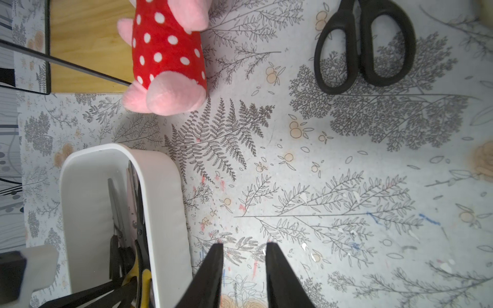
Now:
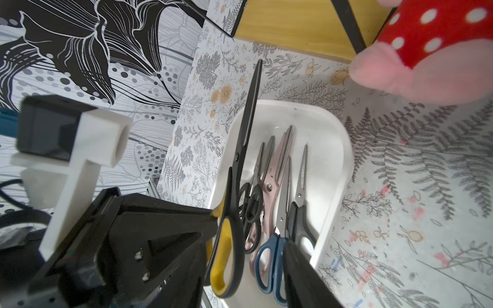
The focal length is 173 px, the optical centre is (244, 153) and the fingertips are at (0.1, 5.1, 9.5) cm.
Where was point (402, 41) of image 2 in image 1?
[141, 78]
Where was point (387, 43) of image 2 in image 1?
[136, 80]
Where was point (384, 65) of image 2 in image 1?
[140, 97]
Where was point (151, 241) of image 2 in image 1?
out of view
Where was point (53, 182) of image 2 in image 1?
out of view
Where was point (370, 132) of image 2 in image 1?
[180, 141]
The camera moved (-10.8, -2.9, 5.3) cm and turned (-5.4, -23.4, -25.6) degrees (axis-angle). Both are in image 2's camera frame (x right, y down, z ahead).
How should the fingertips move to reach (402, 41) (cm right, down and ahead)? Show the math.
Same point in image 1: (141, 78)
Lens distortion: small
Corrected for the turn = (141, 78) rotated by (5.4, 23.4, 25.6) degrees = (258, 46)
Disparity in x = 258 − 402 = -144 px
Pixels from centre = 258 − 244 = 14 px
Depth = (focal length × move right − pixels from centre × move ahead) / disparity = (173 × (-10.8) − 14 × 5.3) / (-144) = (-1868.4 − 74.2) / (-144) = -1942.6 / (-144) = 13.5 cm
Right of the camera ≈ 12.4 cm
Down from the camera ≈ -8.2 cm
Offset = (right, down, depth) − fingertips = (12.4, -8.2, 13.5) − (0.1, 5.1, 9.5) = (12.3, -13.3, 4.0) cm
Would the fingertips close on that exact spot? no
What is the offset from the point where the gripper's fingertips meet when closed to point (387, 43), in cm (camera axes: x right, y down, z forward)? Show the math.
Same point in image 1: (136, 80)
Lens distortion: small
Corrected for the turn = (136, 80) rotated by (5.4, 23.4, 25.6) degrees = (254, 47)
Disparity in x = 254 − 387 = -133 px
Pixels from centre = 254 − 244 = 10 px
Depth = (focal length × move right − pixels from centre × move ahead) / disparity = (173 × (-10.8) − 10 × 5.3) / (-133) = (-1868.4 − 53) / (-133) = -1921.4 / (-133) = 14.4 cm
Right of the camera ≈ 12.0 cm
Down from the camera ≈ -8.6 cm
Offset = (right, down, depth) − fingertips = (12.0, -8.6, 14.4) − (0.1, 5.1, 9.5) = (11.9, -13.7, 4.9) cm
Would the fingertips close on that exact spot? no
